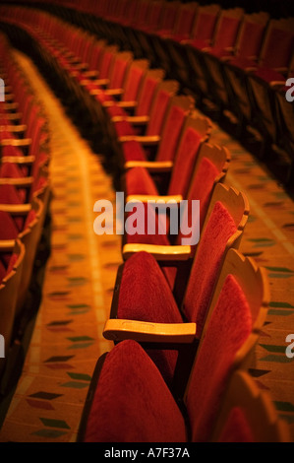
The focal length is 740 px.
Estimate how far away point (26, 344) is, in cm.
334.3
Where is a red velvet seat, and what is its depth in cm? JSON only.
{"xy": [199, 283], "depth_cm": 259.2}
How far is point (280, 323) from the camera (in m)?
3.100
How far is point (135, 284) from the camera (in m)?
2.650
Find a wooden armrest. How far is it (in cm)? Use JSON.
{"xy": [149, 331], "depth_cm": 240.8}
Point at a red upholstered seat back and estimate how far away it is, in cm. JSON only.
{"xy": [216, 358], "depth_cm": 206.5}
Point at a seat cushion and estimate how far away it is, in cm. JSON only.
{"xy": [148, 302], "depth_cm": 259.2}
